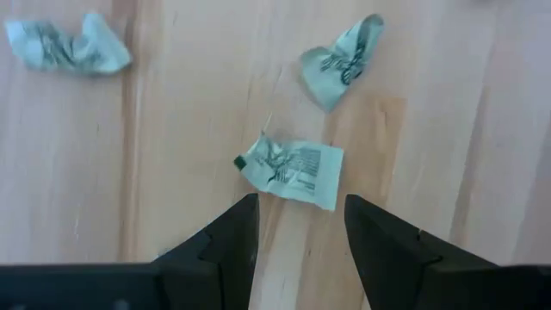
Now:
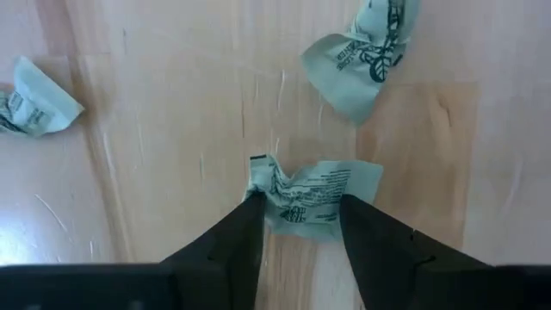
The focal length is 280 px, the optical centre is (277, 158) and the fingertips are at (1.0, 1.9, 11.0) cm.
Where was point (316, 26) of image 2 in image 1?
[311, 41]
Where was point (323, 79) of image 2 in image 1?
[310, 75]
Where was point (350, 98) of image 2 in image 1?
[325, 92]
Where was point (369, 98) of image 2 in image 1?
[337, 94]
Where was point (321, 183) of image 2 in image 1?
[300, 157]
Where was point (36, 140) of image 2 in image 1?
[82, 77]
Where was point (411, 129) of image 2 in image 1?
[361, 123]
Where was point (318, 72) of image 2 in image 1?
[308, 69]
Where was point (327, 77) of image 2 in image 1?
[313, 74]
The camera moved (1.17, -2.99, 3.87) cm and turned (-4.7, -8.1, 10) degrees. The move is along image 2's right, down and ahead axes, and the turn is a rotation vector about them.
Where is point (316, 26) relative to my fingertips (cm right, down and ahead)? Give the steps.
Match in image 1: (311, 41)
Lens distortion: small
With the camera's turn undone = (311, 41) rotated by (4.7, 8.1, -10) degrees = (330, 2)
Shift in y = 2 − 26 = -24 px
Pixels from centre = 2 − 158 = -156 px
Depth = (focal length × move down − pixels from centre × move ahead) / shift = (280 × (-2.99) − (-156) × 3.87) / (-24) = (-837.2 − (-603.72)) / (-24) = -233.48 / (-24) = 9.7 cm
Right of the camera = (x − centre x) × depth / focal length = (316 − 277) × 9.7 / 280 = 1.4 cm
Down from the camera = (y − centre y) × depth / focal length = (26 − 158) × 9.7 / 280 = -4.6 cm
From the fingertips = (right, down, depth) − fingertips = (1.4, -4.6, 9.7) − (1.0, 1.9, 11.0) = (0.4, -6.5, -1.3) cm
Between the fingers? no
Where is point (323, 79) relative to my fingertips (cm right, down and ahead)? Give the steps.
Match in image 1: (310, 75)
Lens distortion: small
With the camera's turn undone = (310, 75) rotated by (4.7, 8.1, -10) degrees = (334, 39)
Shift in y = 39 − 79 = -40 px
Pixels from centre = 39 − 158 = -119 px
Depth = (focal length × move down − pixels from centre × move ahead) / shift = (280 × (-2.99) − (-119) × 3.87) / (-40) = (-837.2 − (-460.53)) / (-40) = -376.67 / (-40) = 9.4 cm
Right of the camera = (x − centre x) × depth / focal length = (323 − 277) × 9.4 / 280 = 1.5 cm
Down from the camera = (y − centre y) × depth / focal length = (79 − 158) × 9.4 / 280 = -2.7 cm
From the fingertips = (right, down, depth) − fingertips = (1.5, -2.7, 9.4) − (1.0, 1.9, 11.0) = (0.5, -4.6, -1.6) cm
Between the fingers? no
